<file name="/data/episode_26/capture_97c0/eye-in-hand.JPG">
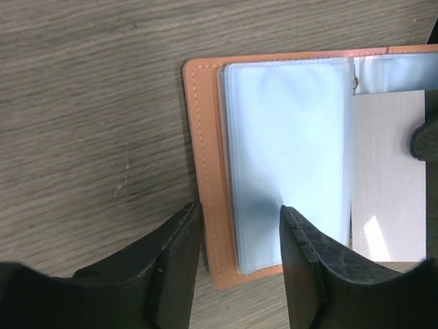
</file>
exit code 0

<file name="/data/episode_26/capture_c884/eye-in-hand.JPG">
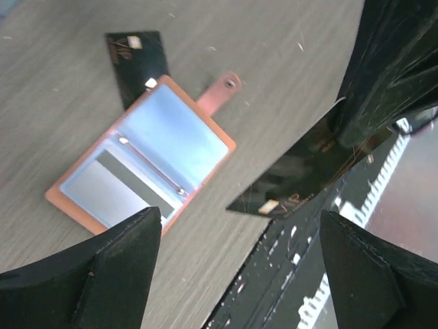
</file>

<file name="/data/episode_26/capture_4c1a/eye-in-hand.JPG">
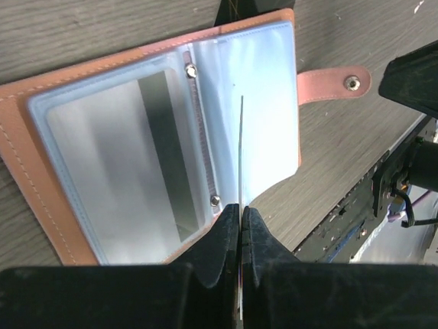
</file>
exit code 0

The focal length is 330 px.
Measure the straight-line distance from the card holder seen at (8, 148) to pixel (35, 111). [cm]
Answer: 1.5cm
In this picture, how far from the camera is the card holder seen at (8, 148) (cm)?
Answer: 11.3cm
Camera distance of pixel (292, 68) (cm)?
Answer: 19.4cm
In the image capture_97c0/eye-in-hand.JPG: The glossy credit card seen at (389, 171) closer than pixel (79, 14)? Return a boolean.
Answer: false
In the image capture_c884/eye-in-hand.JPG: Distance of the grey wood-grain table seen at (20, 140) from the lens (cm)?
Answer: 29.0cm
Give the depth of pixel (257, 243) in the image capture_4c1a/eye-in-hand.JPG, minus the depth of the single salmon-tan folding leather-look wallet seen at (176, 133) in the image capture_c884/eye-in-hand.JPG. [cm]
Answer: -23.8cm
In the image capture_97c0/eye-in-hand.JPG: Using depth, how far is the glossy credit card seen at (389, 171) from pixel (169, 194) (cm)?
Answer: 10.8cm
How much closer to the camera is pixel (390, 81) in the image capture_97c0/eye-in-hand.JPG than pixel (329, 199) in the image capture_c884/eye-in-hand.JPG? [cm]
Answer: 26.2cm
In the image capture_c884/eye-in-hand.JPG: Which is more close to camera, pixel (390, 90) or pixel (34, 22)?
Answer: pixel (390, 90)
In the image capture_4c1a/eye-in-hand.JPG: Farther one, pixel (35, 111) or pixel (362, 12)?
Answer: pixel (362, 12)
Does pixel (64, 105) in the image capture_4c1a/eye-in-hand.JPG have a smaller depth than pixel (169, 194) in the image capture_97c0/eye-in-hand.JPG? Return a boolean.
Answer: true
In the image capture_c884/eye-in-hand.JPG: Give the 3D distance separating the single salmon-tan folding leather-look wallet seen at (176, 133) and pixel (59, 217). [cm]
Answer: 12.9cm
